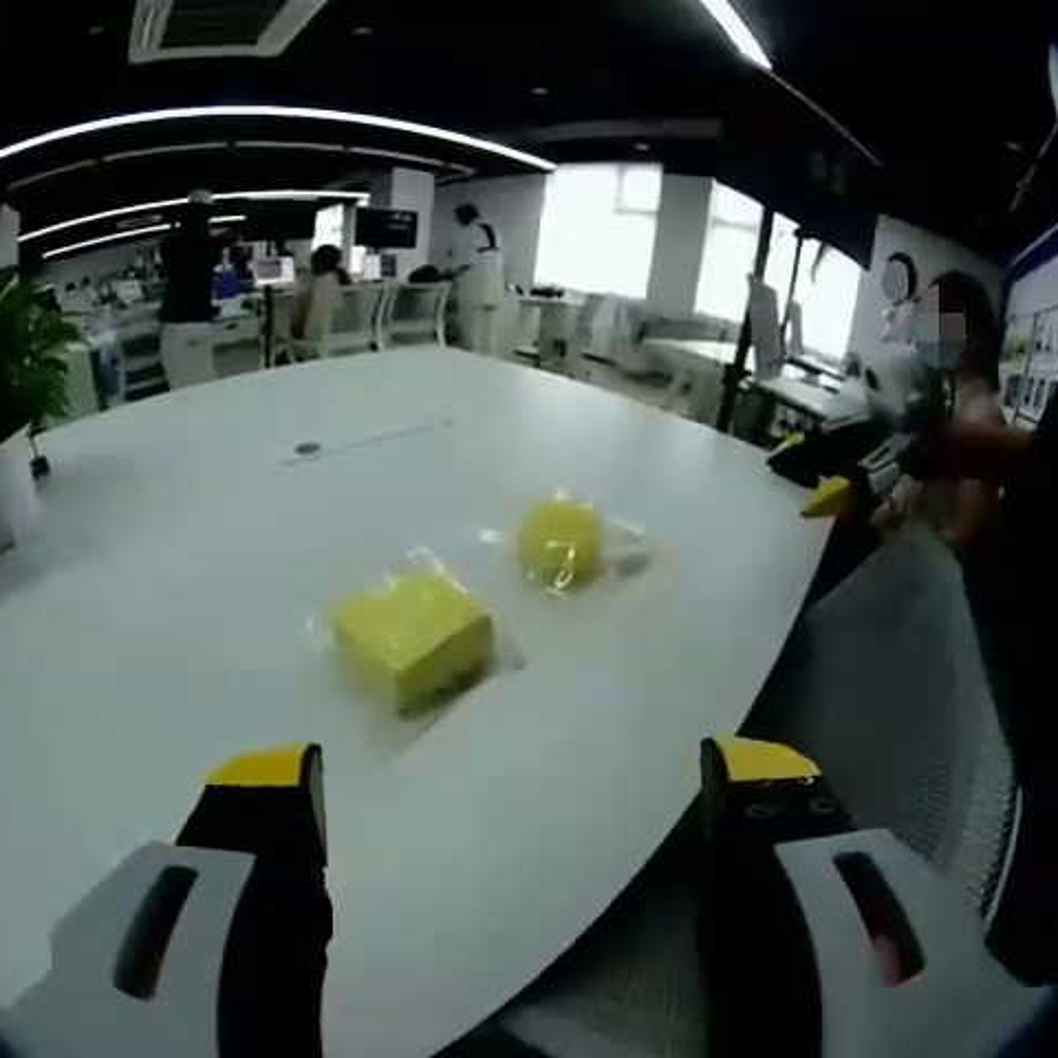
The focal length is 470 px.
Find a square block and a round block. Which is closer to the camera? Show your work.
Square block: pixel (413, 640), depth ≈ 27.2 cm
Round block: pixel (563, 541), depth ≈ 39.4 cm
Compare the depths: 27.2 < 39.4
Closer to the camera: square block
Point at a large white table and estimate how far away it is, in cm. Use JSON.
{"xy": [131, 640], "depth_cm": 26.8}
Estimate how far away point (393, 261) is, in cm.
339.9
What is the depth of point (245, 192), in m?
4.313
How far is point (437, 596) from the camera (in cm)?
30.9
